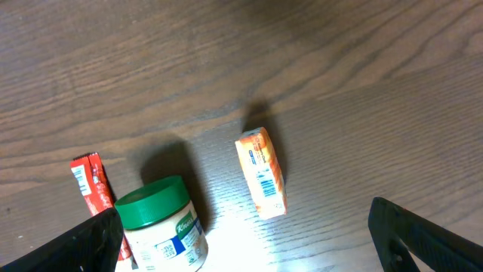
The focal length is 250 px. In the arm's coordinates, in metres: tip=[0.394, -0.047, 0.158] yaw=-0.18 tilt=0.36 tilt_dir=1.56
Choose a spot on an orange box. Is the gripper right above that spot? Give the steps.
Orange box: pixel (255, 150)
Going straight down, the gripper lands at: (248, 166)
Offset right in the picture: about 0.007 m
Offset up in the picture: about 0.013 m
Picture right, in the arm's axes = (cos(yaw), sin(yaw)) = (cos(-0.18), sin(-0.18)) = (0.984, -0.179)
Picture up, in the arm's axes = (-sin(yaw), cos(yaw)) = (0.179, 0.984)
Move = offset right * picture right + offset up * picture up = 0.007 * (0.984, -0.179) + 0.013 * (0.179, 0.984) = (0.009, 0.012) m
Goal = tip + move = (0.394, -0.047) + (0.009, 0.012) = (0.403, -0.035) m
Distance to move = sqrt(0.009^2 + 0.012^2) = 0.015 m
Lined up (within 0.02 m)? 0.015 < 0.02, so yes
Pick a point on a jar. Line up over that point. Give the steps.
Jar: pixel (163, 230)
Going straight down, the gripper lands at: (248, 166)
Offset right in the picture: about -0.071 m
Offset up in the picture: about -0.056 m
Picture right, in the arm's axes = (cos(yaw), sin(yaw)) = (cos(-0.18), sin(-0.18)) = (0.984, -0.179)
Picture up, in the arm's axes = (-sin(yaw), cos(yaw)) = (0.179, 0.984)
Move = offset right * picture right + offset up * picture up = -0.071 * (0.984, -0.179) + (-0.056) * (0.179, 0.984) = (-0.080, -0.042) m
Goal = tip + move = (0.394, -0.047) + (-0.080, -0.042) = (0.314, -0.089) m
Distance to move = sqrt((-0.080)^2 + (-0.042)^2) = 0.090 m
Lined up to begin with (within 0.02 m)? 0.090 >= 0.02, so no
